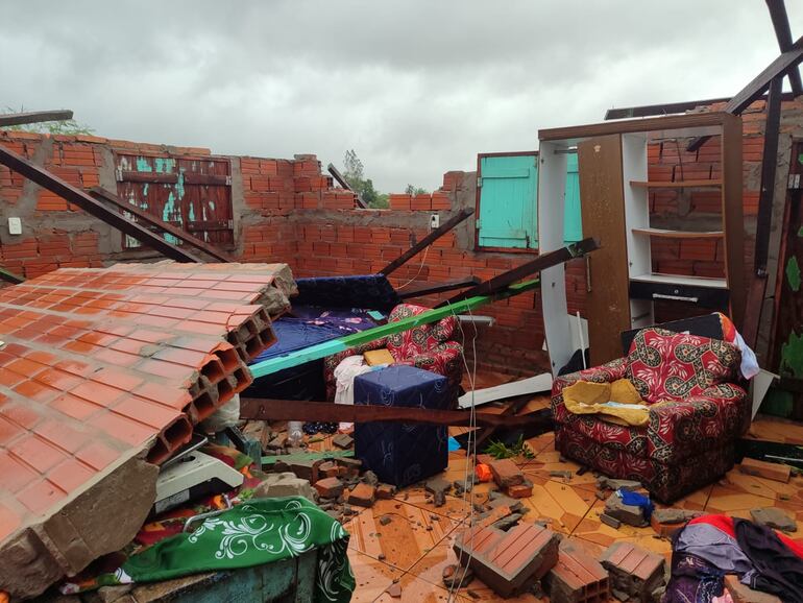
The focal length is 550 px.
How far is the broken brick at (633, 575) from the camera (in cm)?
257.0
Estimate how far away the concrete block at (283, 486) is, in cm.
195.0
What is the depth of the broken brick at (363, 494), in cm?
340.6
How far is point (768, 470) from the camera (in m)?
3.723
